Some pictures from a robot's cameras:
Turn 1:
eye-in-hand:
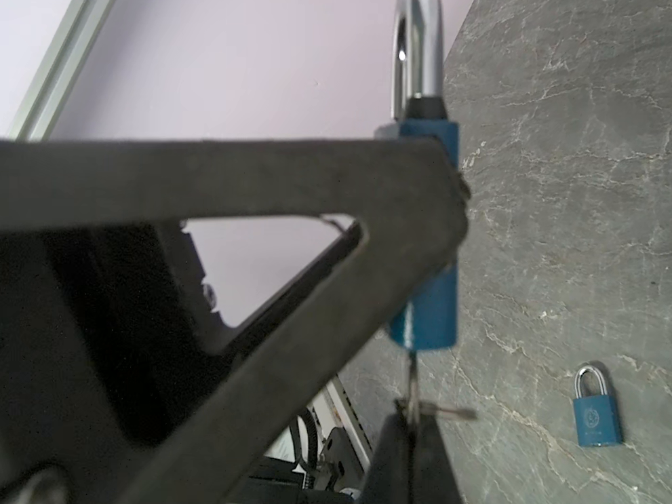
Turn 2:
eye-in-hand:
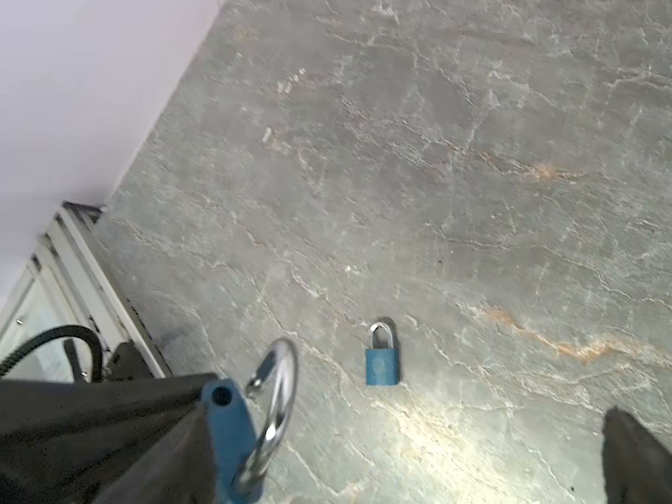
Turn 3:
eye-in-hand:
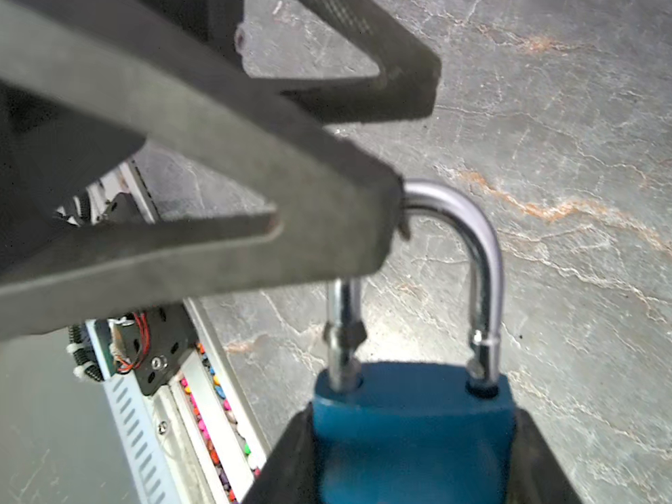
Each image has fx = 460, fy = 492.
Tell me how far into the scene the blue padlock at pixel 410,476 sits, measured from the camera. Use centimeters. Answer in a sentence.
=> That's 8.5cm.
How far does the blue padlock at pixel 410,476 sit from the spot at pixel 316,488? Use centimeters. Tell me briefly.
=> About 1.7cm, straight-line.
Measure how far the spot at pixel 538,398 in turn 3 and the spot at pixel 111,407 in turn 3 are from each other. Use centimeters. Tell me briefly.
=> Somewhere around 40.1cm.
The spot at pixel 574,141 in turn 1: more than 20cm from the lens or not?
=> yes
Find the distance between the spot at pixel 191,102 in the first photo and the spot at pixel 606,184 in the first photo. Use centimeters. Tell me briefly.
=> Roughly 47.9cm in a straight line.
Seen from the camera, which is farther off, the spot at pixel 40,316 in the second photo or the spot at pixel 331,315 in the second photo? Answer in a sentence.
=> That would be the spot at pixel 40,316 in the second photo.
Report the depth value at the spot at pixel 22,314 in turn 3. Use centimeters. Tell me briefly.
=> Depth: 7.8cm.
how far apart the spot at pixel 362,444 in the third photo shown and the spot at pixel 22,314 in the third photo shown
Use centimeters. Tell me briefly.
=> 5.7cm or so.
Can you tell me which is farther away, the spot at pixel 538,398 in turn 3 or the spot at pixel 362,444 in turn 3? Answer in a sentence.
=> The spot at pixel 538,398 in turn 3 lies farther out.
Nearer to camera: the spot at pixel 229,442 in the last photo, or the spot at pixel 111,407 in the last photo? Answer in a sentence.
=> The spot at pixel 229,442 in the last photo is nearer the lens.
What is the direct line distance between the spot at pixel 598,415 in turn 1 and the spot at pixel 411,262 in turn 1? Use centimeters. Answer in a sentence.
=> The distance is about 26.0cm.
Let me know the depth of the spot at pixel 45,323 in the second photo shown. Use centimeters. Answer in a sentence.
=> The camera is 62.9cm from the spot at pixel 45,323 in the second photo shown.
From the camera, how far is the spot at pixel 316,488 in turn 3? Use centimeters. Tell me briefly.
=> About 8.9cm.
